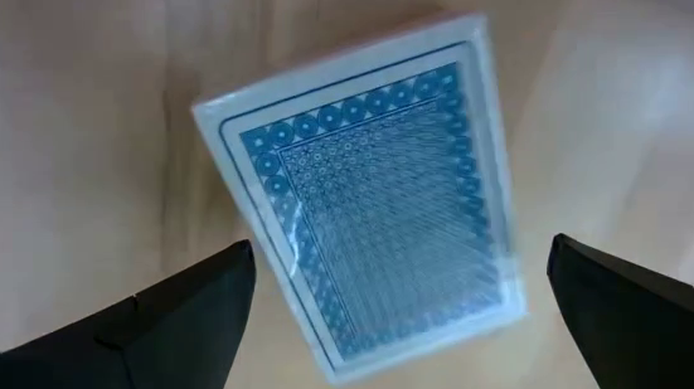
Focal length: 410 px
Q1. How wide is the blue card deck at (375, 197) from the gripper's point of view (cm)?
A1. Looks like 6.5cm.

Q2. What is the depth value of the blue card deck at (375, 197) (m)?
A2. It's about 0.101m away.

